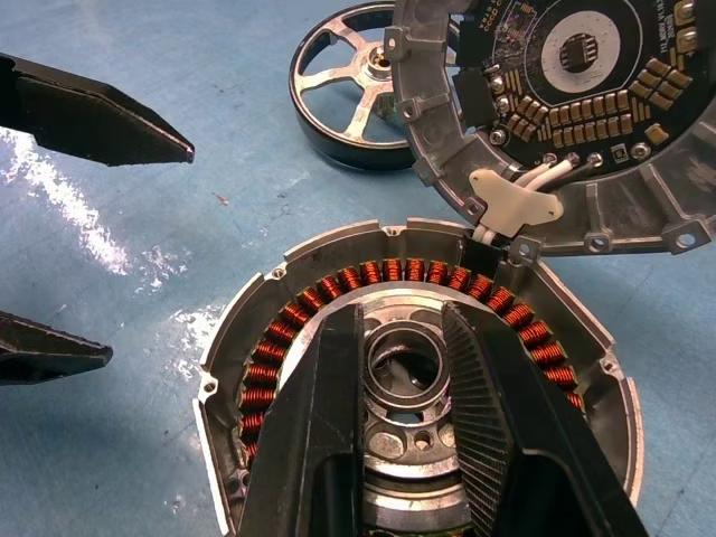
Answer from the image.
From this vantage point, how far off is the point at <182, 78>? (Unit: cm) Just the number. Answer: 25.1
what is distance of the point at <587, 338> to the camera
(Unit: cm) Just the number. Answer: 10.4
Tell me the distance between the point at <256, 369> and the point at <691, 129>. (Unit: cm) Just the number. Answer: 10.6
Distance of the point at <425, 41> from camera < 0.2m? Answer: Yes.
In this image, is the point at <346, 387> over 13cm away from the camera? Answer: No.
